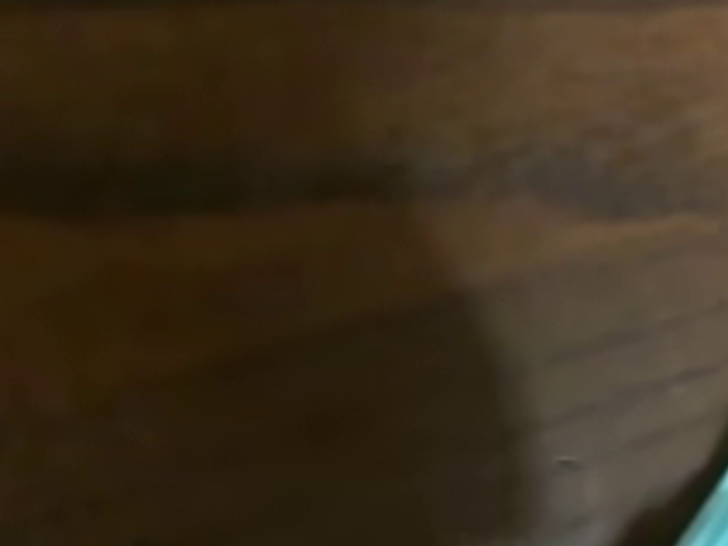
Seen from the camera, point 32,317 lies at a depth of 10.5 cm.
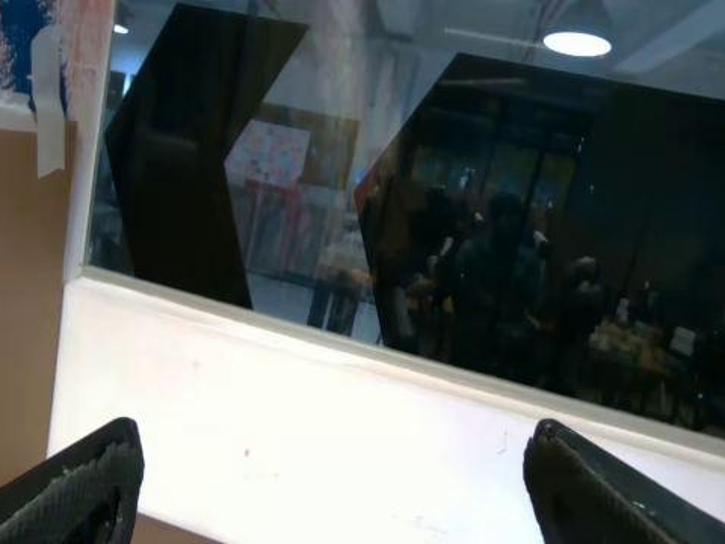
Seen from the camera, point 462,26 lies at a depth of 65.0 cm.
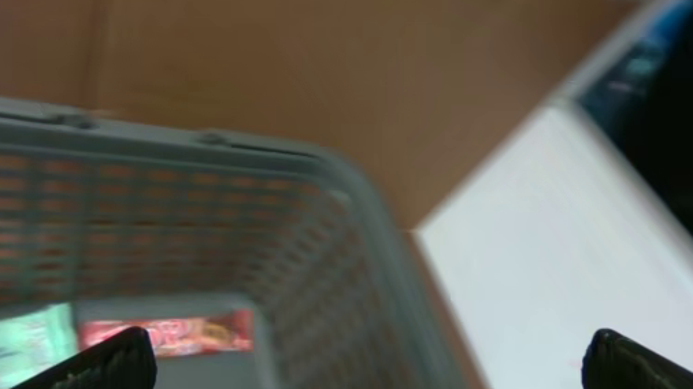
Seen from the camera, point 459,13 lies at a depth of 48.9 cm.
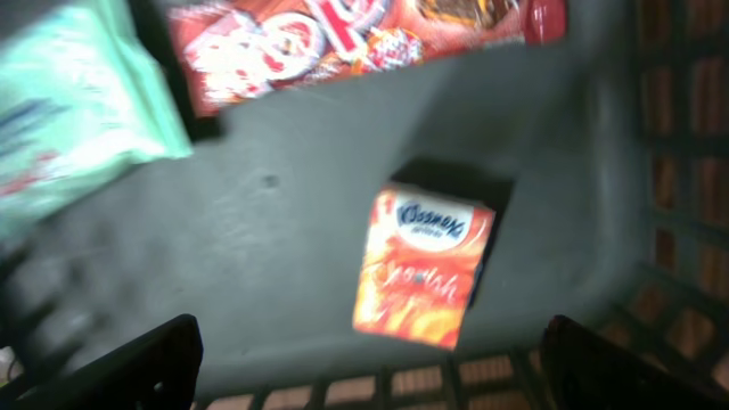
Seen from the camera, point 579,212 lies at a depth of 18.6 cm.
